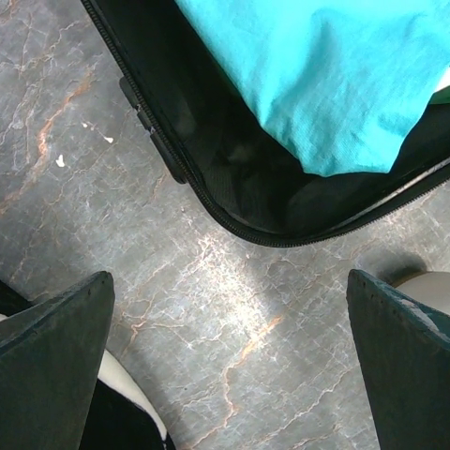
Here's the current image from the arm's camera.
What's the sideways direction that gets the gripper in line with the turquoise cloth at (x=336, y=65)?
Right.
Picture the gripper moving 9 cm forward the way it points: would its fingertips end up short of the turquoise cloth at (x=336, y=65)?
Yes.
